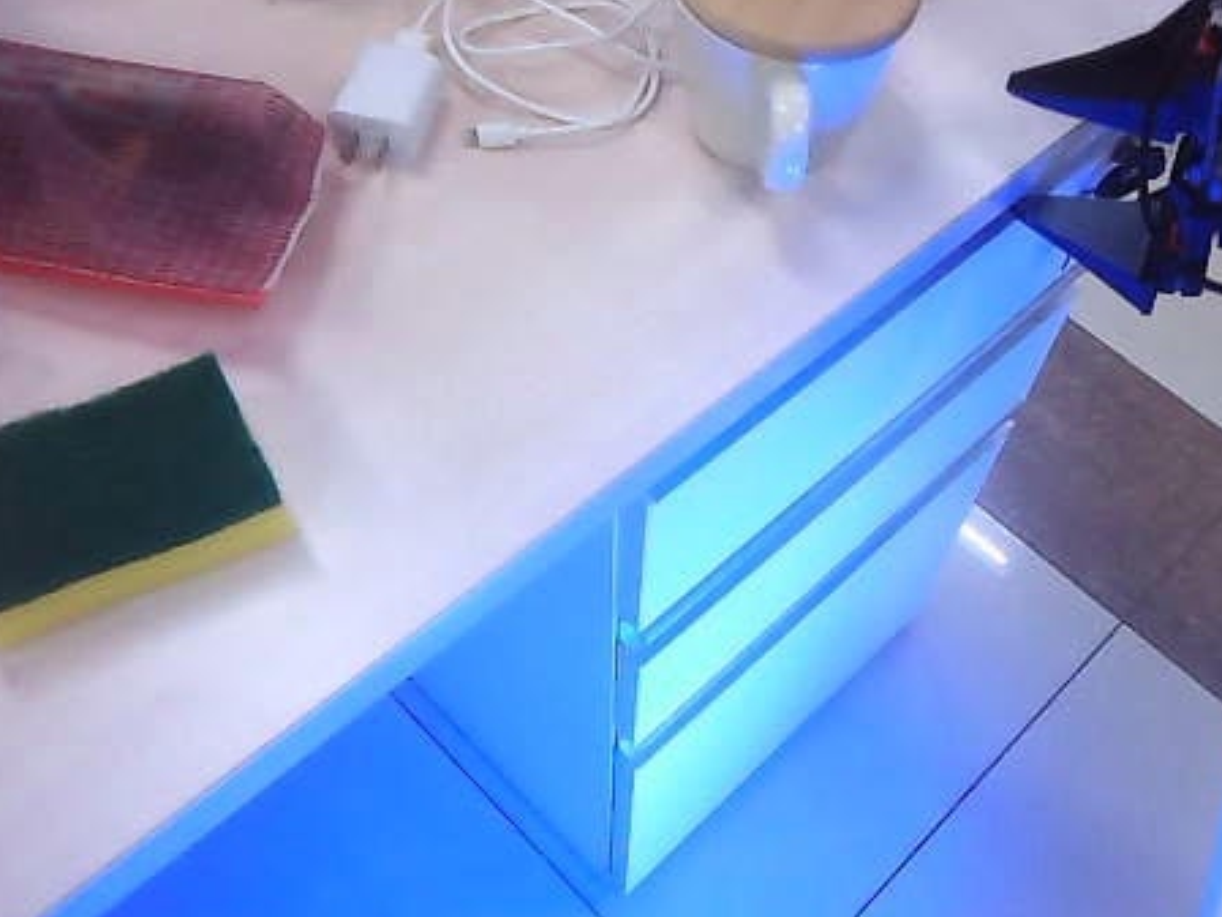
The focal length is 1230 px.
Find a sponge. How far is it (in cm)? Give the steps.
Pixel: (96, 496)
Endpoints: (63, 410), (135, 598)
Span in the image = √((135 - 63)² + (598 - 410)²) = 201 px
Actual span ≈ 6.9 cm
Distance = focal length · actual span / span in the image = 1230 · 6.9 / 201 = 42.2 cm
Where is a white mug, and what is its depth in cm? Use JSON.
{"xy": [785, 23], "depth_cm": 49.3}
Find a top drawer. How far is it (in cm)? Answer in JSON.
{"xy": [845, 439], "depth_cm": 66.5}
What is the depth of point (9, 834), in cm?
37.9
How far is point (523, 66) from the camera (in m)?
0.582
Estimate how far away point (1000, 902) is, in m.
1.216
